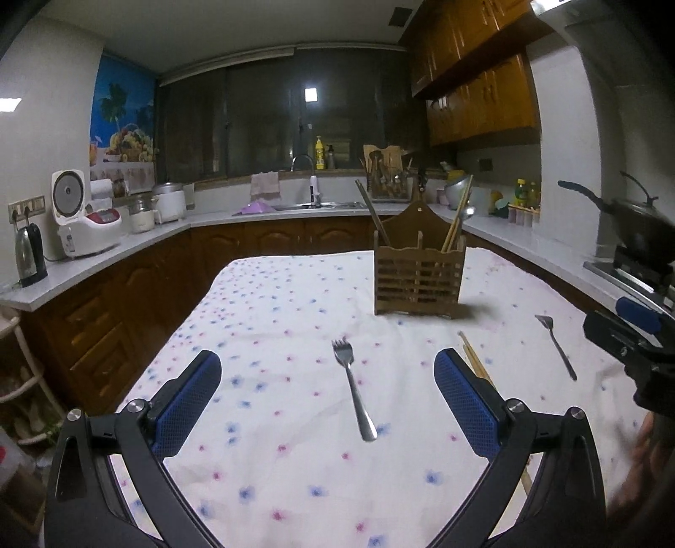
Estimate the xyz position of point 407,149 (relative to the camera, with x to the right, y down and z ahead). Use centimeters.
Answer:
(66.6, -102.8, 185.2)

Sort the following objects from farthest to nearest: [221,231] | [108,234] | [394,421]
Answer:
[221,231] > [108,234] > [394,421]

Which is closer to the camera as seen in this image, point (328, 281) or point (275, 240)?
point (328, 281)

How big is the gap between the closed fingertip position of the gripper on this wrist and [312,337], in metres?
0.24

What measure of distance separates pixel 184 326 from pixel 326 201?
1617mm

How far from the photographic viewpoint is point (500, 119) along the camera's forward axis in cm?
85.5

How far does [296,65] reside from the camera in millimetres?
1648

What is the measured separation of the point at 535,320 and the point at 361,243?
3.729ft

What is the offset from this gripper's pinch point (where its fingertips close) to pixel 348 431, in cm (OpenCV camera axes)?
(2.2, 11.0, 8.3)

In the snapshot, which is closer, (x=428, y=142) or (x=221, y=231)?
(x=221, y=231)

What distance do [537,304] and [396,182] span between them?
4.766 ft

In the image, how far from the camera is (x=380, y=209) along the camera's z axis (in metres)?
1.45

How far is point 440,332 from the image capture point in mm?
358

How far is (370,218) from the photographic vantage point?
55.09 inches

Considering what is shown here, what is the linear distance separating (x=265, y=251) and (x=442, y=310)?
47.45 inches

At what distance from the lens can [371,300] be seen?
47.0cm

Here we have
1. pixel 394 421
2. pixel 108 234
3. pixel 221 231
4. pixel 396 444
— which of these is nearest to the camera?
pixel 396 444

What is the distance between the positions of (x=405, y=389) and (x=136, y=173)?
2306 millimetres

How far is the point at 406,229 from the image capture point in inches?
16.79

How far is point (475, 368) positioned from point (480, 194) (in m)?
1.23

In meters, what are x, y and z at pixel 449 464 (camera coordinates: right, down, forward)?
(0.107, 0.161, 0.161)

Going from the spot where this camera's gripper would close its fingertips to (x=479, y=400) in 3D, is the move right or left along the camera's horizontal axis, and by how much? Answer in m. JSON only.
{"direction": "right", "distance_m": 0.052}

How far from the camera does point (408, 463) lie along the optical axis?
0.17 metres

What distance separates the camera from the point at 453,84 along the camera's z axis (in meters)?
1.19

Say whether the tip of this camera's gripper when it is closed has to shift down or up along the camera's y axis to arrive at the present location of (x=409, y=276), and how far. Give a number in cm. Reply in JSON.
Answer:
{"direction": "up", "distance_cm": 3.6}

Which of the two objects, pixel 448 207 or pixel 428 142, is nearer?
pixel 448 207

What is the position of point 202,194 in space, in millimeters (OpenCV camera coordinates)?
(-985, -668, 1859)
